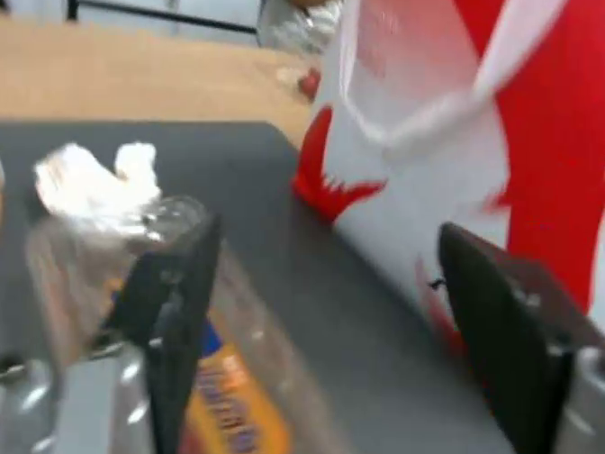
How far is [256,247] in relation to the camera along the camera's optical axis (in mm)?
358

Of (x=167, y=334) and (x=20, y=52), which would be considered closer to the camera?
(x=167, y=334)

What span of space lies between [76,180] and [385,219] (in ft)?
0.712

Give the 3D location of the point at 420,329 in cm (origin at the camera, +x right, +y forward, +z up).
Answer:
(9.3, 34.4, -6.0)

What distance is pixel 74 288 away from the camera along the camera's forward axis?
0.258m

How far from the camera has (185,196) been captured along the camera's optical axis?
0.378 m

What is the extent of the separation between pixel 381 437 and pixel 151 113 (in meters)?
0.363

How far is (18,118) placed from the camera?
15.65 inches

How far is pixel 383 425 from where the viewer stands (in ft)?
0.869

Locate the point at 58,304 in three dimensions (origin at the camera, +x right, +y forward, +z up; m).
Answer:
(-0.141, 0.247, -0.033)

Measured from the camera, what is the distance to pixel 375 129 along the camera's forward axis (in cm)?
29.1

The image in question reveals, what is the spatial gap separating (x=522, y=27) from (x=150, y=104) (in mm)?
407

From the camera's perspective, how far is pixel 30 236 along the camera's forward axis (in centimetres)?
28.4

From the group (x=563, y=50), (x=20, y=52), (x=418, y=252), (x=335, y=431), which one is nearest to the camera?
(x=563, y=50)

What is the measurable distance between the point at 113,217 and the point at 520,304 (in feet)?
0.874

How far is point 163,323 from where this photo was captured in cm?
7.9

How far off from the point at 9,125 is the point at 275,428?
315 millimetres

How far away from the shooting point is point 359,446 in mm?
249

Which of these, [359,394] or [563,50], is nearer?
[563,50]

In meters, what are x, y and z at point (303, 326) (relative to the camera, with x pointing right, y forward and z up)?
(0.001, 0.307, -0.053)

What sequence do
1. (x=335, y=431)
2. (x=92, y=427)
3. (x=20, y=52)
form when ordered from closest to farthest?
(x=92, y=427) < (x=335, y=431) < (x=20, y=52)

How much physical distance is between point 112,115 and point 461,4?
353mm

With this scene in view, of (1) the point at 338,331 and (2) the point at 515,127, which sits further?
(1) the point at 338,331
